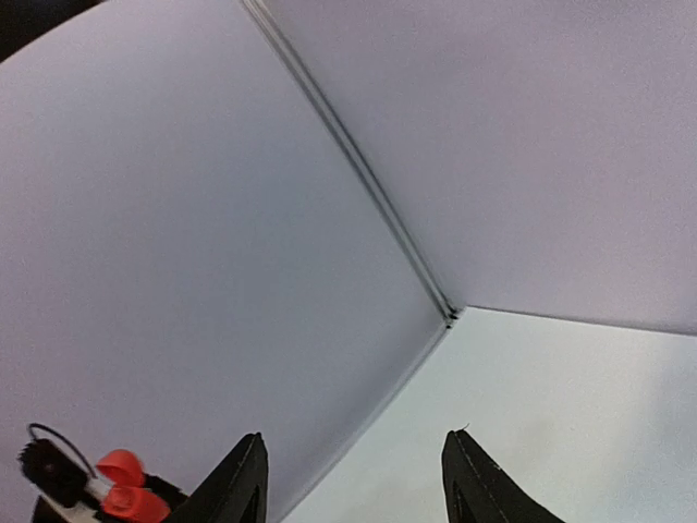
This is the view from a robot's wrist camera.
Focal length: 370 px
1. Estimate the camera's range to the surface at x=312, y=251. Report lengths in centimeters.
68.4 cm, roughly.
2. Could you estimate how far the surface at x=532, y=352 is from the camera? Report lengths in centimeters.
Its depth is about 60.1 cm.
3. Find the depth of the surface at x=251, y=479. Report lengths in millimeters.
Maybe 77 mm.
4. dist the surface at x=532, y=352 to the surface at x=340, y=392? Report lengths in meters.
I get 0.382 m.
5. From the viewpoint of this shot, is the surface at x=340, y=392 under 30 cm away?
no
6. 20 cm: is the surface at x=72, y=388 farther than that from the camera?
yes
